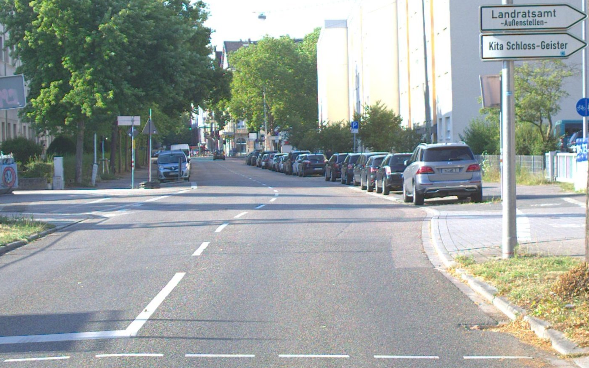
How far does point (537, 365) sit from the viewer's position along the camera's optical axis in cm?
1069

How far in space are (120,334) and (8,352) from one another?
1115mm

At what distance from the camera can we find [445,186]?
40627mm

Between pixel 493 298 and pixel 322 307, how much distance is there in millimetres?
1976

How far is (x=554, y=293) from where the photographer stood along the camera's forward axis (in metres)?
13.8

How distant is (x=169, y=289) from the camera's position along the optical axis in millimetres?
16288

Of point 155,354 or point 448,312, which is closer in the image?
point 155,354

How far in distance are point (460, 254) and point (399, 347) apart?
8.47 m

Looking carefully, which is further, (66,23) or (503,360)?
(66,23)

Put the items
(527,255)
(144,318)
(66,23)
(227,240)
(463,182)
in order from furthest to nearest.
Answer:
(66,23) → (463,182) → (227,240) → (527,255) → (144,318)

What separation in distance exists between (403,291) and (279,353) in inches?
188

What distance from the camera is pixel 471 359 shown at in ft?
35.8

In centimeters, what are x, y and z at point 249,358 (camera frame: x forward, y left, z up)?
(1092, 34, -131)

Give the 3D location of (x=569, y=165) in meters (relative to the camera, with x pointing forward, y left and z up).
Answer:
(52.02, -9.87, 0.66)

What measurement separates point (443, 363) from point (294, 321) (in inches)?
106

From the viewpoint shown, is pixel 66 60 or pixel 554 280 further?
pixel 66 60

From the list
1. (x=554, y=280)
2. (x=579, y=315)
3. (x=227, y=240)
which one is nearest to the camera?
(x=579, y=315)

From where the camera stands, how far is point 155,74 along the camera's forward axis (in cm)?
7014

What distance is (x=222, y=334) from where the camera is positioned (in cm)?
1233

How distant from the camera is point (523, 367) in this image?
1051 cm

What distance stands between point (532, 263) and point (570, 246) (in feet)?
8.75

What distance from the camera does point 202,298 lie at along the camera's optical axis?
1516 cm

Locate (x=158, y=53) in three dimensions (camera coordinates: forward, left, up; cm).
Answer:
(6999, 659, 628)
